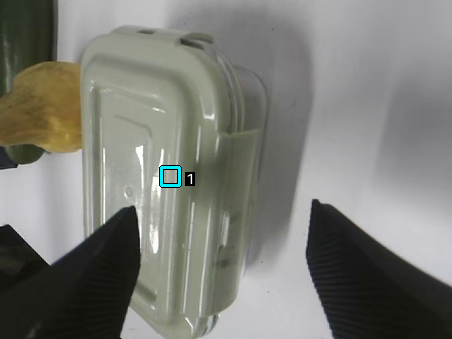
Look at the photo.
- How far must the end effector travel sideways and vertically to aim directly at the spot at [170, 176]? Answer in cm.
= left 2.3, then up 0.3
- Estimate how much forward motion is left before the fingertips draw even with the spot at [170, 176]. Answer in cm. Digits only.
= 3.4
